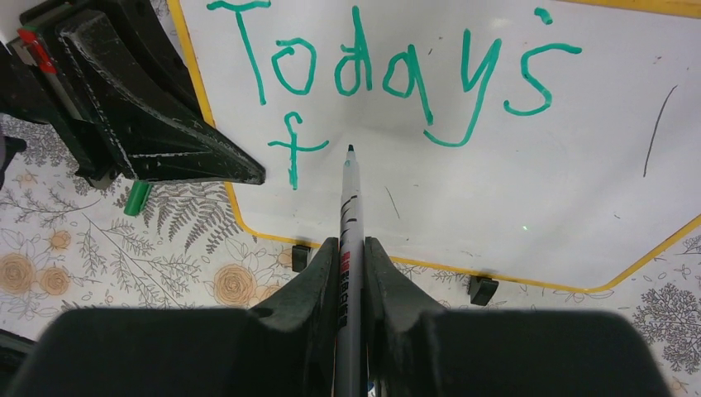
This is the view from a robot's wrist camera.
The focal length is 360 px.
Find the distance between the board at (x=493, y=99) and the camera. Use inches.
From the viewpoint of this photo, the board at (x=493, y=99) is 6.7 inches away.
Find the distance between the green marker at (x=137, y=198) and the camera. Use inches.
From the viewpoint of this photo, the green marker at (x=137, y=198) is 12.7 inches away.
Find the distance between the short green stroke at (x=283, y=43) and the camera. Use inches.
From the viewpoint of this photo, the short green stroke at (x=283, y=43) is 6.5 inches away.
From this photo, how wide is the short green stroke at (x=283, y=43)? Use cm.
The span of the short green stroke at (x=283, y=43) from edge to edge is 2.1 centimetres.
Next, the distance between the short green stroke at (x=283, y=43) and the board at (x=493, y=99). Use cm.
Measured point to point, the short green stroke at (x=283, y=43) and the board at (x=493, y=99) are 10.2 centimetres apart.
